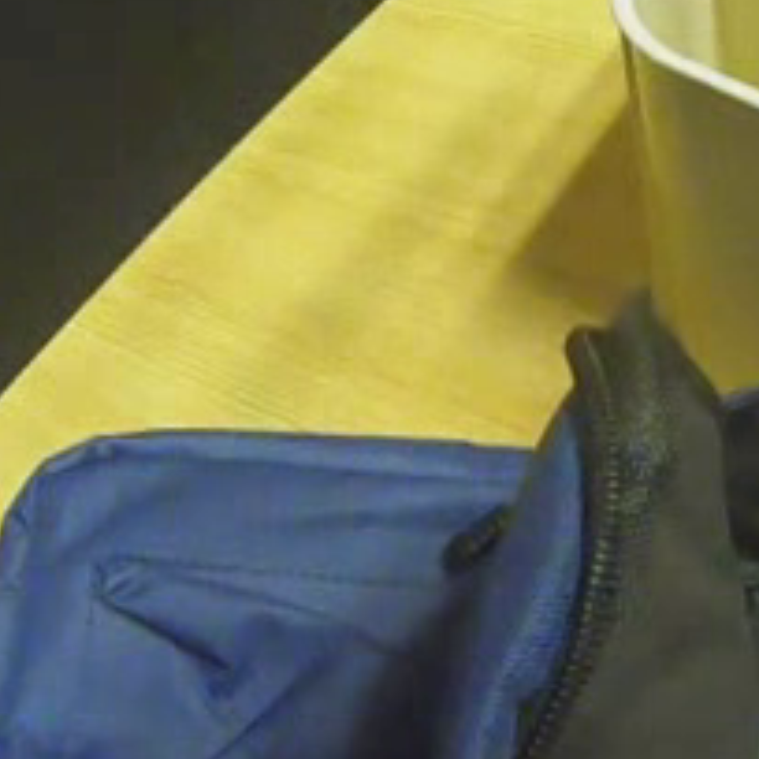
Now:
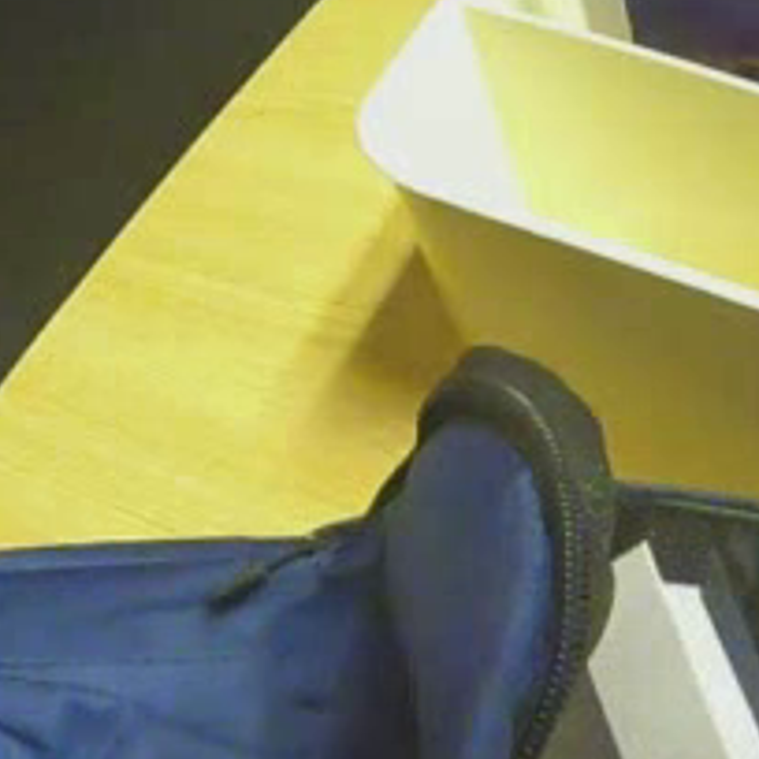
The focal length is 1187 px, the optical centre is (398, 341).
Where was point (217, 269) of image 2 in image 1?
[366, 171]
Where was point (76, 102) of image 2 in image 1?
out of view
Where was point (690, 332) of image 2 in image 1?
out of view
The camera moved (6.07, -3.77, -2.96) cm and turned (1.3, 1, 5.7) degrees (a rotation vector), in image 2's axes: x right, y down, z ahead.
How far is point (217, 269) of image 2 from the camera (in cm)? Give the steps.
In image 1: (366, 171)
Lens distortion: too large to triangulate
Estimated depth ≈ 62.3 cm
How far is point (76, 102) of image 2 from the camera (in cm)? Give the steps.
In image 1: out of view, so can't triangulate
Estimated depth ≈ 56.7 cm
